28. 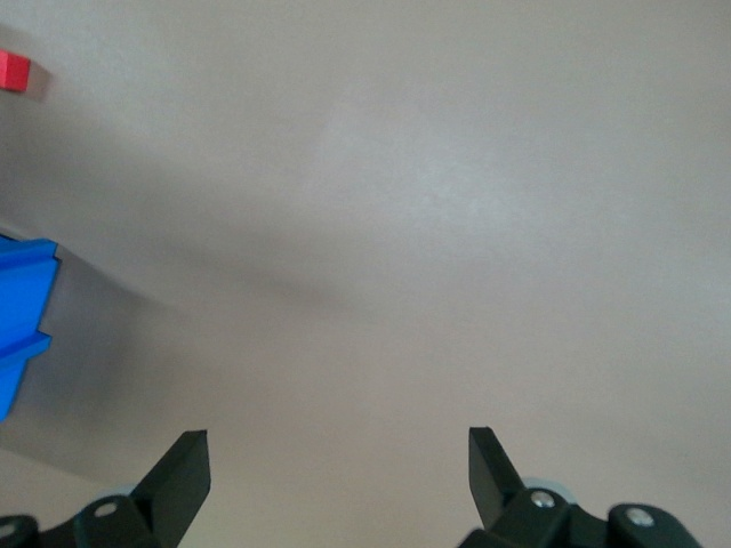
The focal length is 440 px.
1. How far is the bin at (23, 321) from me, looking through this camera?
roughly 50.4 cm
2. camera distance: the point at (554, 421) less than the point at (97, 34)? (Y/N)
N
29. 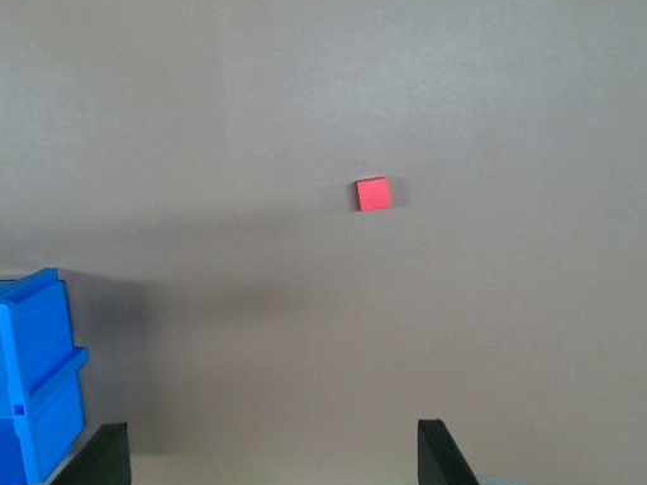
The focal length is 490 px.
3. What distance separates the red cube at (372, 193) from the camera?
roughly 58.8 cm
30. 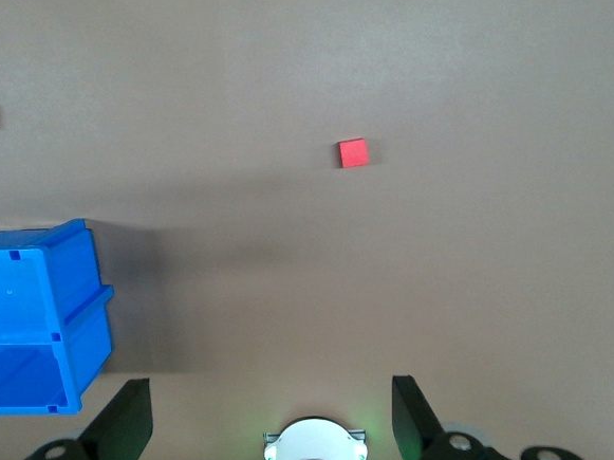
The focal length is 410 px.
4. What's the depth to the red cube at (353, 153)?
roughly 56.9 cm
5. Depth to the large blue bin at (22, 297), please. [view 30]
roughly 67.4 cm
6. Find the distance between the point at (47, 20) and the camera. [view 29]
roughly 57.6 cm
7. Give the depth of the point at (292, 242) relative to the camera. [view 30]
roughly 63.9 cm
